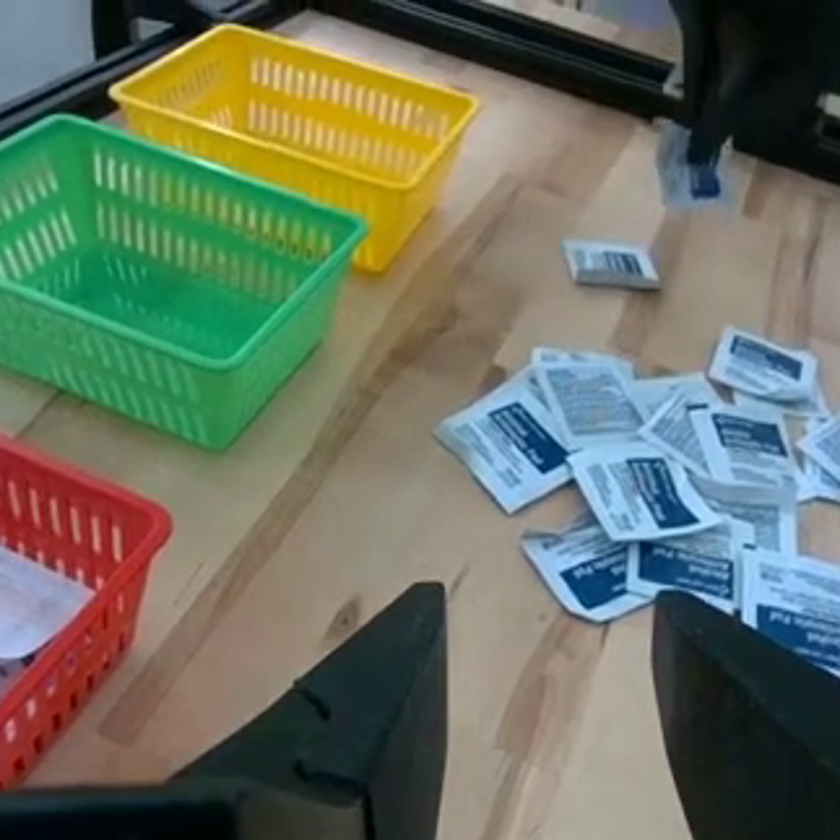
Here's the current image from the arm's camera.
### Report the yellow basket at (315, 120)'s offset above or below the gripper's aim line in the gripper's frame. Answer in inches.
For the arm to point straight at the yellow basket at (315, 120), its up/down shift in gripper coordinates is 3.2 inches up.

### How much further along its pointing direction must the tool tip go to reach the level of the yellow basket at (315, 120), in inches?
The along-axis distance from the fingertips to the yellow basket works out to 16.5 inches.

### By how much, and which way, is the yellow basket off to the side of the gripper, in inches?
Seen from the wrist camera, the yellow basket is offset from the fingertips by 4.2 inches left.

